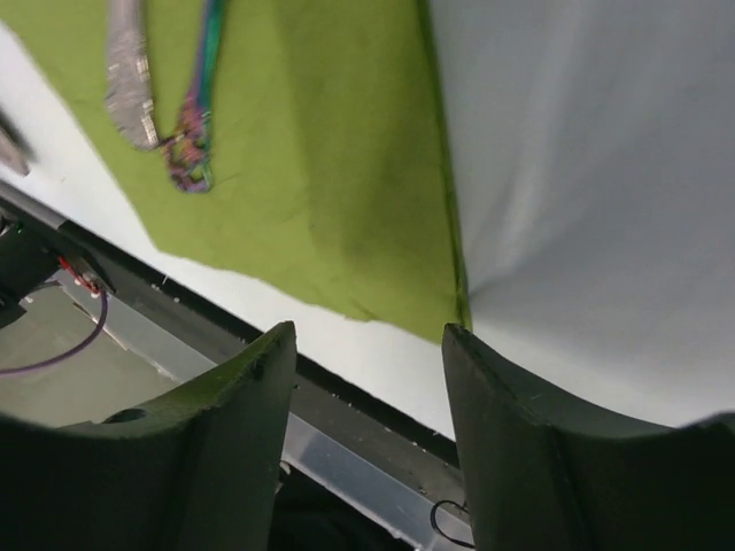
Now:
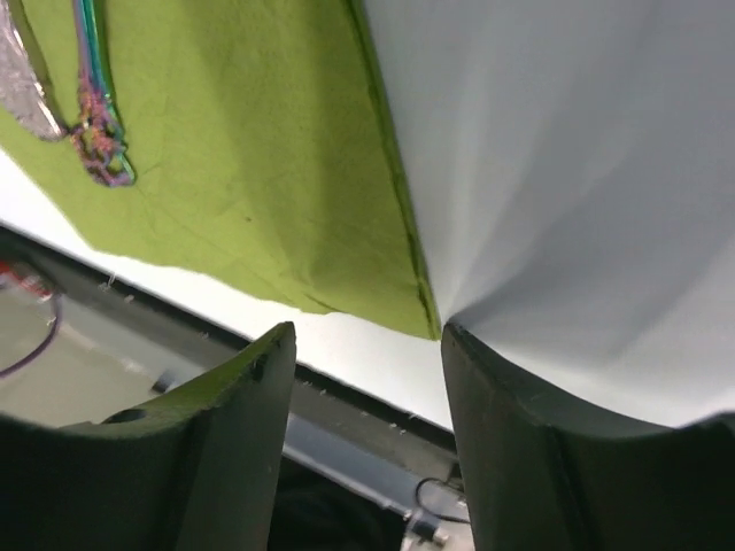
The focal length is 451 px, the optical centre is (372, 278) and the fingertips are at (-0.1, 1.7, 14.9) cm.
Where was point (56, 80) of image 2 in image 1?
[162, 100]
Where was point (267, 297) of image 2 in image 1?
[313, 303]
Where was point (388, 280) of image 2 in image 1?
[430, 290]
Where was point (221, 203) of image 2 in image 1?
[287, 212]
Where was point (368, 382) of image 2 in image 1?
[396, 396]
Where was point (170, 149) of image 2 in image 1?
[250, 162]
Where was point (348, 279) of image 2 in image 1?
[393, 288]
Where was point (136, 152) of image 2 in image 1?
[218, 163]
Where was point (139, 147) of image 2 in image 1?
[222, 159]
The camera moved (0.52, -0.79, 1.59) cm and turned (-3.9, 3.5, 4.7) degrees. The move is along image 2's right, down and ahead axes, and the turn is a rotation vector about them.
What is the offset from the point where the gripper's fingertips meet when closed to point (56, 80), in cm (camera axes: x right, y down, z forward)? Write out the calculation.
In image 1: (162, 100)
Lens distortion: small
With the camera's turn undone = (162, 100) rotated by (3.9, -3.5, -4.7) degrees = (104, 77)
Disparity in x = 104 - 56 = 48 px
Pixels from centre = 104 - 372 = -268 px
Depth = (focal length * move right - pixels from centre * move ahead) / disparity = (451 * 0.52 - (-268) * 1.59) / 48 = (234.52 - (-426.12)) / 48 = 660.64 / 48 = 13.8 cm
Right of the camera = (x - centre x) * depth / focal length = (56 - 372) * 13.8 / 451 = -9.7 cm
Down from the camera = (y - centre y) * depth / focal length = (80 - 278) * 13.8 / 451 = -6.1 cm
Offset = (right, down, depth) - fingertips = (-9.7, -6.1, 13.8) - (-0.1, 1.7, 14.9) = (-9.6, -7.8, -1.1) cm
Between the fingers? no
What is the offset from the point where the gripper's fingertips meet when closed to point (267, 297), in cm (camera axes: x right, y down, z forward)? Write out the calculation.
In image 1: (313, 303)
Lens distortion: small
With the camera's turn undone = (313, 303) rotated by (3.9, -3.5, -4.7) degrees = (286, 278)
Disparity in x = 286 - 267 = 19 px
Pixels from centre = 286 - 372 = -86 px
Depth = (focal length * move right - pixels from centre * move ahead) / disparity = (451 * 0.52 - (-86) * 1.59) / 19 = (234.52 - (-136.74)) / 19 = 371.26 / 19 = 19.5 cm
Right of the camera = (x - centre x) * depth / focal length = (267 - 372) * 19.5 / 451 = -4.5 cm
Down from the camera = (y - centre y) * depth / focal length = (297 - 278) * 19.5 / 451 = 0.8 cm
Offset = (right, down, depth) - fingertips = (-4.5, 0.8, 19.5) - (-0.1, 1.7, 14.9) = (-4.4, -0.9, 4.6) cm
Between the fingers? no
